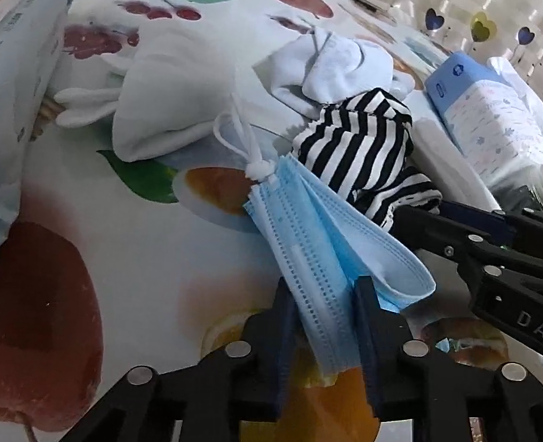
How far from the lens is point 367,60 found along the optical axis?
172 millimetres

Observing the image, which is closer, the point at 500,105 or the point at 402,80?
the point at 402,80

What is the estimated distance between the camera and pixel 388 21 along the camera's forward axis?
0.40 metres

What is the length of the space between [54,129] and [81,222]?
0.179 ft

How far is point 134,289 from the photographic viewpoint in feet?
0.37

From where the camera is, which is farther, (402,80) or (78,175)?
(402,80)

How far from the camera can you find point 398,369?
0.234ft

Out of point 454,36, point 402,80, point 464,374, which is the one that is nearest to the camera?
point 464,374

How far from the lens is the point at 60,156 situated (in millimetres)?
125

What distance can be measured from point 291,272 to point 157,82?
0.09 meters

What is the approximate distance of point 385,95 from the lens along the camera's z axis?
0.556 feet

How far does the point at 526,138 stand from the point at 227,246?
0.24 metres

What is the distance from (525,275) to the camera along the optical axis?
9.3 centimetres

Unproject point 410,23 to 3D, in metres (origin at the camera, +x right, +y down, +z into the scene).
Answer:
(0.284, -0.426, 0.556)

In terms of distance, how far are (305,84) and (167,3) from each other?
0.15 meters

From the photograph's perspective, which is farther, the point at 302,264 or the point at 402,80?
the point at 402,80

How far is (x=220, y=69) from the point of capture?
136 millimetres

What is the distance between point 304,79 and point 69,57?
15.0 cm

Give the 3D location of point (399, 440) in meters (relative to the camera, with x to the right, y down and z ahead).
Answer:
(0.052, 0.100, 0.113)

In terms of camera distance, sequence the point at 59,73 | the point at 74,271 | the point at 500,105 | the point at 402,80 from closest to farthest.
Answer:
the point at 74,271 → the point at 59,73 → the point at 402,80 → the point at 500,105

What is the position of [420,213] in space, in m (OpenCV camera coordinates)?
(0.070, -0.003, 0.142)

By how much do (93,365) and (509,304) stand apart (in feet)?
0.47

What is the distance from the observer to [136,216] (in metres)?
0.13
